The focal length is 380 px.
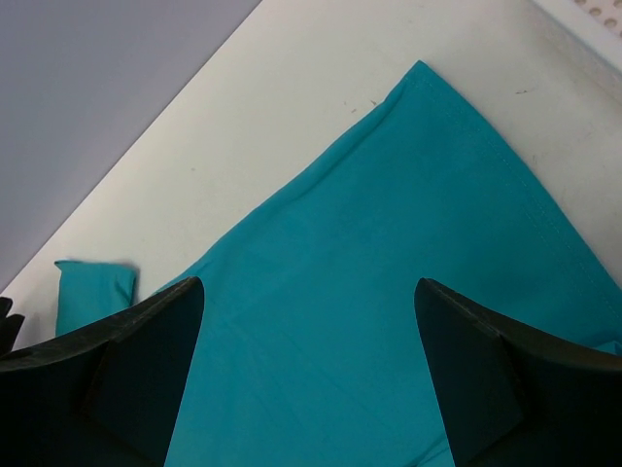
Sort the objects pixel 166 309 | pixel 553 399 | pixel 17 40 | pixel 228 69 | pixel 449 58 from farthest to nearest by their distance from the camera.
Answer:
pixel 228 69, pixel 17 40, pixel 449 58, pixel 166 309, pixel 553 399

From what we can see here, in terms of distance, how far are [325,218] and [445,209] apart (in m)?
0.093

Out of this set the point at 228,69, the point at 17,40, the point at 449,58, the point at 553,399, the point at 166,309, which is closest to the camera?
the point at 553,399

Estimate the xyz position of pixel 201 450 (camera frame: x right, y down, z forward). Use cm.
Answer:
(-9.7, 19.7, 34.2)

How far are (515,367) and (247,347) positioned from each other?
0.284 metres

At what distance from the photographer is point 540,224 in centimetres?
23.5

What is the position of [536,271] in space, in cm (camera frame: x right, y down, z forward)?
(14.0, 2.4, 23.3)

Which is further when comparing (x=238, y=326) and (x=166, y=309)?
(x=238, y=326)

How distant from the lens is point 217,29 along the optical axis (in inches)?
15.07

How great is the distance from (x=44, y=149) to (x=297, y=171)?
281 mm

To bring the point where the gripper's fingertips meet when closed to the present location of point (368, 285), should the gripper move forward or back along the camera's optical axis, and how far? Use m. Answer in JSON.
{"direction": "forward", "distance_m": 0.136}

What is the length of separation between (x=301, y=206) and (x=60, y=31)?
24.6 centimetres

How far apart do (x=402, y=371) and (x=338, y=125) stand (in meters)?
0.195

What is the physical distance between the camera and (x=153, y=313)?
0.341ft

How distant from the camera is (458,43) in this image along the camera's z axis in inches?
10.79

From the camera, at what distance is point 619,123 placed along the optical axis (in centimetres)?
22.3

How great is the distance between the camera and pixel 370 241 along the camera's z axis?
0.288m

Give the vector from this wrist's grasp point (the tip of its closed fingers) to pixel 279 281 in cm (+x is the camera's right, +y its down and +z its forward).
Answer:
(-2.2, 2.3, 17.5)

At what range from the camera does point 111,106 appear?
1.300ft

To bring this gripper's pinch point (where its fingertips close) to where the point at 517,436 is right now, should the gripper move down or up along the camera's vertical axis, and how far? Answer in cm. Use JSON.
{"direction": "down", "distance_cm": 2.1}

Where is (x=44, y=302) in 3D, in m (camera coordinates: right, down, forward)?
(-0.346, 0.091, 0.495)

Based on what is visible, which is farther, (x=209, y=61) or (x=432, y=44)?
(x=209, y=61)

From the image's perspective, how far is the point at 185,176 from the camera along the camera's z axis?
1.287 feet

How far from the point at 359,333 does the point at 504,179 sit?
0.147m

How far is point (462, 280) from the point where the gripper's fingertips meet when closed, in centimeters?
14.8

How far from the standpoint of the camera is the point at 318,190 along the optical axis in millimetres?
315

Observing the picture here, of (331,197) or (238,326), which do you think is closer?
(331,197)
